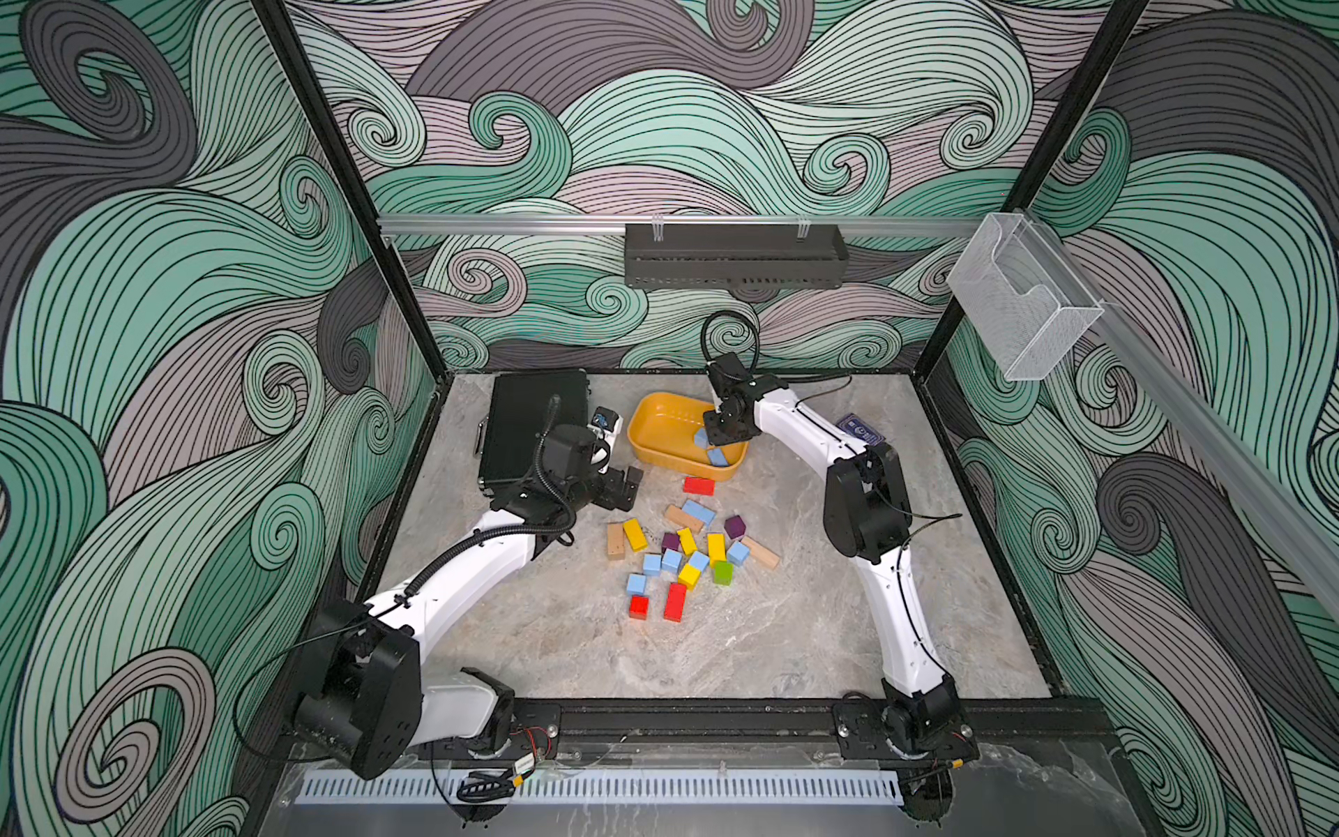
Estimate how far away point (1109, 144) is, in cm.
76.4
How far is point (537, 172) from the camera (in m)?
0.917
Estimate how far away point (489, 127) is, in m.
0.858
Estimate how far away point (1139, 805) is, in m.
0.702
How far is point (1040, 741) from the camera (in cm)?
74.4
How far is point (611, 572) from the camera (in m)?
0.912
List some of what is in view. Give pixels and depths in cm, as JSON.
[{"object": "blue long block", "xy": [699, 510], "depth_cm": 98.3}, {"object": "blue cube", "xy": [738, 552], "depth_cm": 91.6}, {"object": "natural wood block", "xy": [616, 535], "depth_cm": 93.4}, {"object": "green cube", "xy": [722, 573], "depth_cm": 91.6}, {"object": "red flat block", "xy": [692, 486], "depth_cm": 102.7}, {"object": "natural wood block", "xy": [675, 513], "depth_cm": 98.2}]
